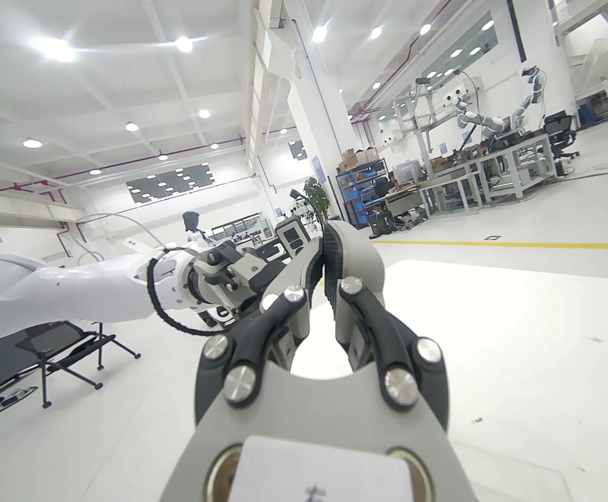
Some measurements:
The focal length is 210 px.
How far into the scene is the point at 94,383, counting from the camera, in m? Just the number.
2.22
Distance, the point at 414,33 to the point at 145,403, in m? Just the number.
7.96
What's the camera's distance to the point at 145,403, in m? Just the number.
1.70
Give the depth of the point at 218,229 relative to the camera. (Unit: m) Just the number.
6.50
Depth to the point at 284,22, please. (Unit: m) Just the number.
3.69
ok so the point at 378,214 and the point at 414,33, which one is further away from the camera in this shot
point at 414,33
